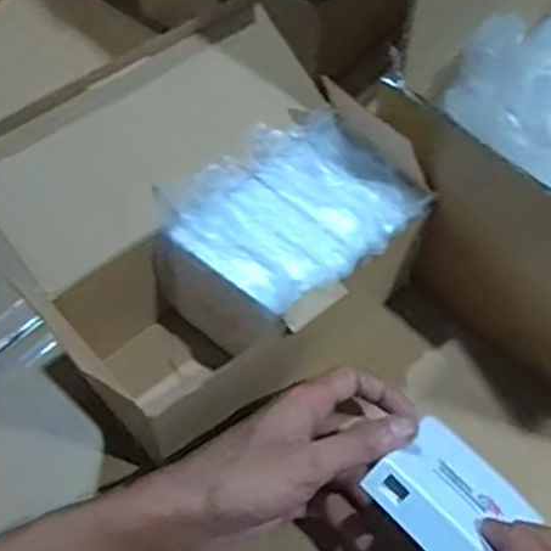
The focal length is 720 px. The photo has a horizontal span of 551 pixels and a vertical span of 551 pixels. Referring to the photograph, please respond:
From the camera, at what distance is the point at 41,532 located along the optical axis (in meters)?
0.350

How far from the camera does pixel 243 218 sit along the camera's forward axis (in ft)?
1.367

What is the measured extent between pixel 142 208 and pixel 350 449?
0.590 ft

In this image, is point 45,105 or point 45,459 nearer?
point 45,105

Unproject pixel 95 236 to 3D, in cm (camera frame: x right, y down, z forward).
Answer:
(-10.1, -2.2, 40.8)

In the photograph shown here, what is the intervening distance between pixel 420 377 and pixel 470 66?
201 mm

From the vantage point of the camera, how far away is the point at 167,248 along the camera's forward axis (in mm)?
419

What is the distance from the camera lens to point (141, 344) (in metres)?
0.482

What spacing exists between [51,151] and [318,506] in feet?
0.813

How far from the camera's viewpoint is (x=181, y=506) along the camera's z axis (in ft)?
1.125

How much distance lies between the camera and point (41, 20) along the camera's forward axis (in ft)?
2.103

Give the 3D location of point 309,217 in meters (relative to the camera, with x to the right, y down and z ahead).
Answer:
(0.020, -0.034, 0.421)

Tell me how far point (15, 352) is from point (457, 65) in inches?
13.18

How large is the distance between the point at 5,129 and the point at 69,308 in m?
0.121

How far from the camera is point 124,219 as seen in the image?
41.3 cm

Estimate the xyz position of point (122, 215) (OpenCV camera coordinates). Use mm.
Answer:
(-88, -34, 414)

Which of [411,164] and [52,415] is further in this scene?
[52,415]

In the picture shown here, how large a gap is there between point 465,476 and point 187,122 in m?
0.250

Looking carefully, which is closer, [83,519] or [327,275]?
[83,519]

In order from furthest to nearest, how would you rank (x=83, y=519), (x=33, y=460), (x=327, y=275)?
(x=33, y=460), (x=327, y=275), (x=83, y=519)

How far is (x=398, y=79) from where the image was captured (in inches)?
16.22

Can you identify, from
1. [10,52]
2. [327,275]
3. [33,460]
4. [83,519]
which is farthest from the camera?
[10,52]

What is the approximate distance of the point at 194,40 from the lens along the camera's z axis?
17.38 inches
